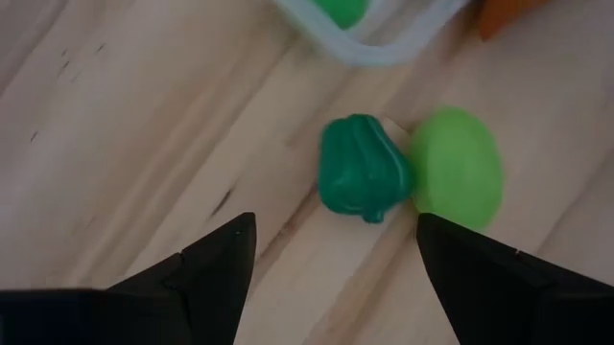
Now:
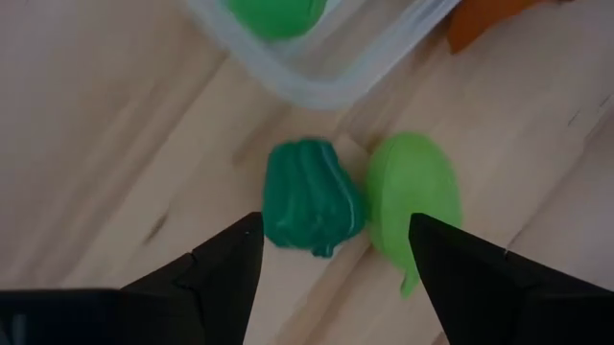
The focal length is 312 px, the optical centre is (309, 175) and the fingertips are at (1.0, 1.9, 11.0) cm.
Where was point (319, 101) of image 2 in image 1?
[375, 58]
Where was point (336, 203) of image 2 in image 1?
[385, 168]
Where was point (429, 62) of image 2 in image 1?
[461, 53]
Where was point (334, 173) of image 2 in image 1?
[383, 142]
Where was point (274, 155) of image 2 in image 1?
[329, 129]
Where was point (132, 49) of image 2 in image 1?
[211, 47]
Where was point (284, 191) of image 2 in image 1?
[339, 157]
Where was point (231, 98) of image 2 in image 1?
[290, 86]
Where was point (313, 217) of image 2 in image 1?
[366, 180]
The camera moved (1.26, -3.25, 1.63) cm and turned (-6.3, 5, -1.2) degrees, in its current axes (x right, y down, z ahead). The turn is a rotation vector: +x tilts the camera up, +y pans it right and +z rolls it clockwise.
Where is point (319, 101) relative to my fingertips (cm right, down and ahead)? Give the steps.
In image 1: (375, 58)
Lens distortion: small
Without the rotation = (375, 58) rotated by (6.3, -5, 1.2) degrees = (352, 20)
Parallax in y = 20 - 101 = -81 px
Pixels from centre = 20 - 175 = -155 px
Depth = (focal length * move down - pixels from centre * move ahead) / parallax = (312 * (-3.25) - (-155) * 1.63) / (-81) = (-1014 - (-252.65)) / (-81) = -761.35 / (-81) = 9.4 cm
Right of the camera = (x - centre x) * depth / focal length = (319 - 309) * 9.4 / 312 = 0.3 cm
Down from the camera = (y - centre y) * depth / focal length = (101 - 175) * 9.4 / 312 = -2.2 cm
From the fingertips = (right, down, depth) - fingertips = (0.3, -2.2, 9.4) - (1.0, 1.9, 11.0) = (-0.7, -4.1, -1.6) cm
Between the fingers? no
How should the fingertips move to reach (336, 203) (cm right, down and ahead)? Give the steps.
In image 1: (385, 168)
Lens distortion: small
Without the rotation = (385, 168) rotated by (6.3, -5, 1.2) degrees = (358, 135)
Parallax in y = 135 - 203 = -68 px
Pixels from centre = 135 - 175 = -40 px
Depth = (focal length * move down - pixels from centre * move ahead) / parallax = (312 * (-3.25) - (-40) * 1.63) / (-68) = (-1014 - (-65.2)) / (-68) = -948.8 / (-68) = 14.0 cm
Right of the camera = (x - centre x) * depth / focal length = (336 - 309) * 14.0 / 312 = 1.2 cm
Down from the camera = (y - centre y) * depth / focal length = (203 - 175) * 14.0 / 312 = 1.3 cm
From the fingertips = (right, down, depth) - fingertips = (1.2, 1.3, 14.0) - (1.0, 1.9, 11.0) = (0.2, -0.6, 3.0) cm
Between the fingers? no
